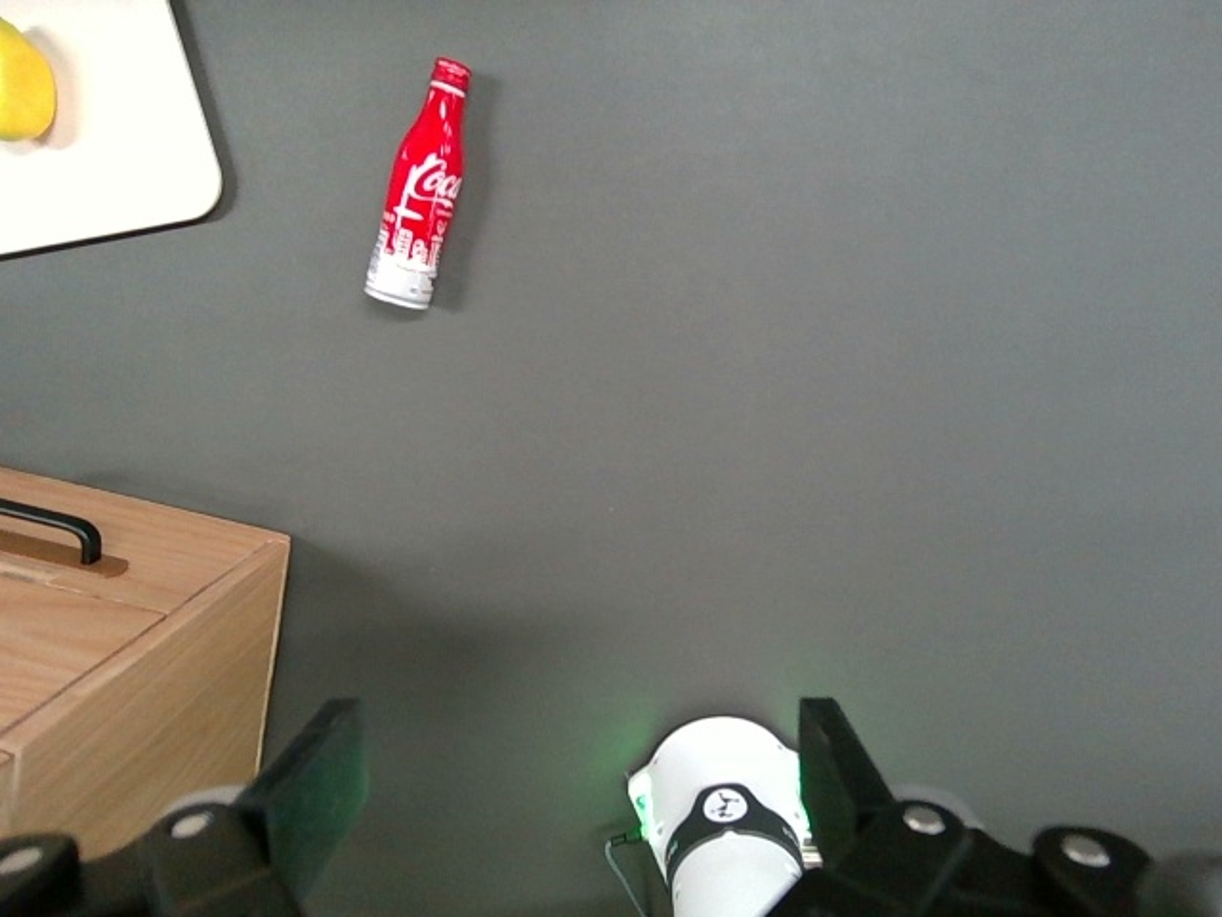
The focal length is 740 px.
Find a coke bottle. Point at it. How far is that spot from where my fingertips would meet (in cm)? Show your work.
Where the fingertips would meet: at (573, 712), depth ≈ 15.5 cm
Coke bottle: at (421, 182), depth ≈ 54.2 cm
Ahead = object depth - fingertip depth = 54.2 - 15.5 = 38.7 cm
Right of the fingertips ≈ -13.7 cm
Down from the fingertips ≈ -25.8 cm
Straight-line distance = sqrt(ahead^2 + right^2 + down^2) = sqrt(38.7^2 + (-13.7)^2 + (-25.8)^2) = 48.5 cm
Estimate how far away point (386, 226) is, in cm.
55.4
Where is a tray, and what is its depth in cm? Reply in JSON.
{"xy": [115, 182], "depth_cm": 60.0}
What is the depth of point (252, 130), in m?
0.589
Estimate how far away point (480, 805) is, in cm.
72.2
